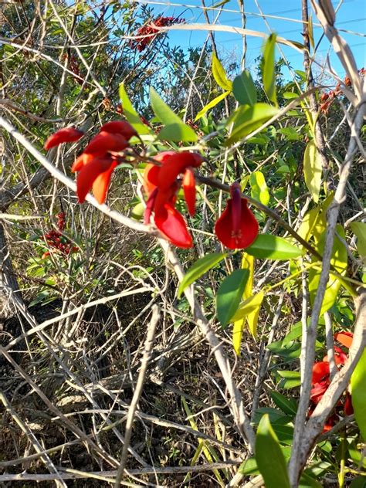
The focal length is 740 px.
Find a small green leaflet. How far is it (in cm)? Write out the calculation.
Location: (269, 68)
Edges: (269, 35), (271, 101)
Apparent span = √((271 − 269)² + (101 − 35)²) = 66 px
Real span ≈ 5.0 cm
Distance from the camera = focal length × real span ÷ apparent span = 740 × 5.0 ÷ 66 = 56.1 cm
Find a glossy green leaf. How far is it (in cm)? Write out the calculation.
Location: (333, 279)
Edges: (320, 314), (340, 225)
Apparent span = √((340 − 320)² + (314 − 225)²) = 91 px
Real span ≈ 8.1 cm
Distance from the camera = focal length × real span ÷ apparent span = 740 × 8.1 ÷ 91 = 65.9 cm
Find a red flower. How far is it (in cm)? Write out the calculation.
Location: (167, 193)
Edges: (171, 152), (171, 242)
Apparent span = 242 − 152 = 90 px
Real span ≈ 6.4 cm
Distance from the camera = focal length × real span ÷ apparent span = 740 × 6.4 ÷ 90 = 52.6 cm
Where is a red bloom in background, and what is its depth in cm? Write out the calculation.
Location: (325, 380)
Edges: (323, 431), (338, 332)
Apparent span = √((338 − 323)² + (431 − 332)²) = 100 px
Real span ≈ 10.1 cm
Distance from the camera = focal length × real span ÷ apparent span = 740 × 10.1 ÷ 100 = 74.7 cm
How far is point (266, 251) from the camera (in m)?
0.59
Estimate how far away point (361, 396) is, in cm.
57.3
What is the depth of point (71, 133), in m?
0.56
